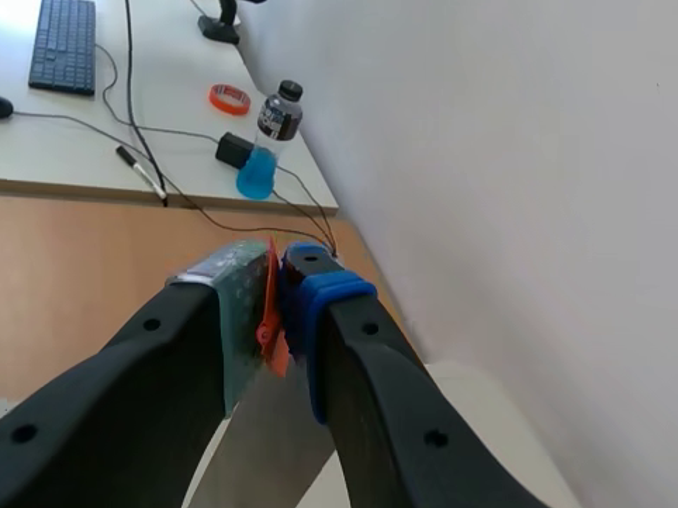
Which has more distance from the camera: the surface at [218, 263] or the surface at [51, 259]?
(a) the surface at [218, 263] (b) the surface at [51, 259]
(b)
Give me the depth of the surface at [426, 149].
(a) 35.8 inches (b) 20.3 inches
(a)
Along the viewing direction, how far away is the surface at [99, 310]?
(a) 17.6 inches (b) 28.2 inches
(b)
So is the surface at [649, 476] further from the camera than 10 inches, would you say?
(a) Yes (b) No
(a)
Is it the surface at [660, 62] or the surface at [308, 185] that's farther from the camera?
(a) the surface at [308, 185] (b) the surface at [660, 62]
(a)
